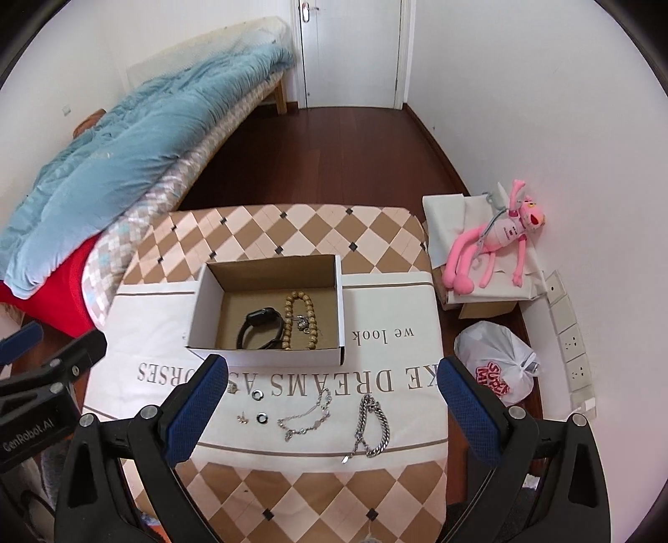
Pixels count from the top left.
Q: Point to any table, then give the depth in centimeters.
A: [292, 228], 44.8 cm
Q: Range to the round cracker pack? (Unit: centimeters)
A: I can't see the round cracker pack here.
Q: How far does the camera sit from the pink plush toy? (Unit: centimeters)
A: 71.1 cm
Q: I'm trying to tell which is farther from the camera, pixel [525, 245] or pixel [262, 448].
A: pixel [525, 245]
